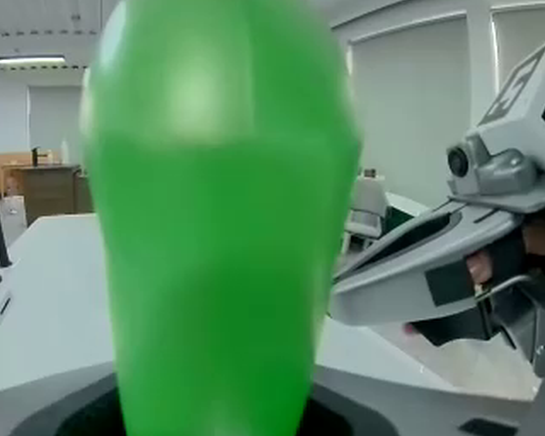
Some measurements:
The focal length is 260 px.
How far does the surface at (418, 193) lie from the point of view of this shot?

2.873 metres

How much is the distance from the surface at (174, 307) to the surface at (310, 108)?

0.049 metres

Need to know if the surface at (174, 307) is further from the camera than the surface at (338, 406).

no

